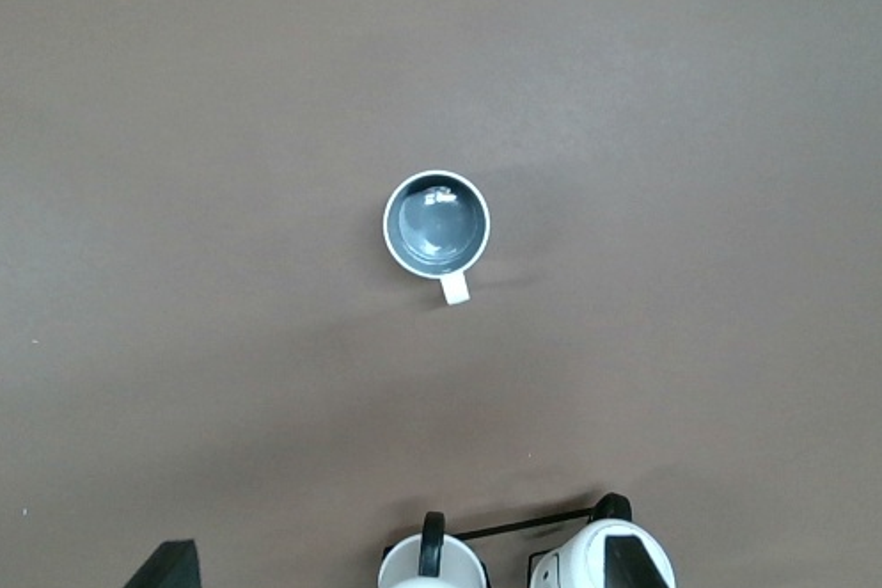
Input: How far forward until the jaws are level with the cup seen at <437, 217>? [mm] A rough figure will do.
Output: 443 millimetres forward.
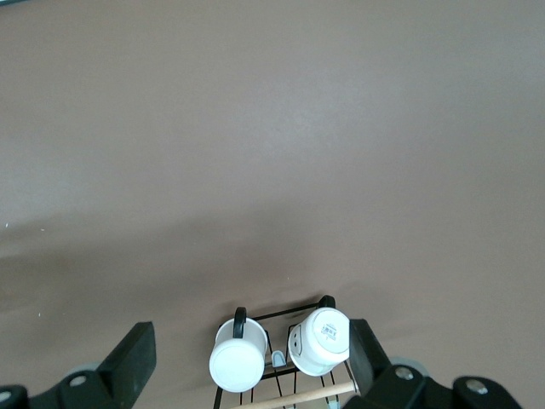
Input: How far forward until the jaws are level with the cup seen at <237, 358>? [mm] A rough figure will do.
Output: 327 millimetres forward.
